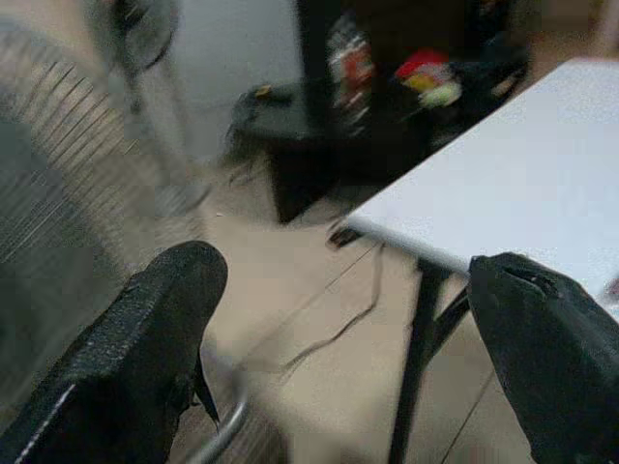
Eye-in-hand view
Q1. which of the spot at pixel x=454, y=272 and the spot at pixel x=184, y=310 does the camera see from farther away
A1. the spot at pixel x=454, y=272

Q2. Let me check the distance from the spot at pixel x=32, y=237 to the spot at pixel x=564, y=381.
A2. approx. 42.5 cm

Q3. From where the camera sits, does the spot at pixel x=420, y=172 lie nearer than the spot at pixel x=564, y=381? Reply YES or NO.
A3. NO

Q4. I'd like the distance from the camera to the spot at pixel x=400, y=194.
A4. approx. 43.5 cm

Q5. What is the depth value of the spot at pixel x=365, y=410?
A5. approx. 83.6 cm

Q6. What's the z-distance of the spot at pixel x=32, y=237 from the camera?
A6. approx. 36.1 cm

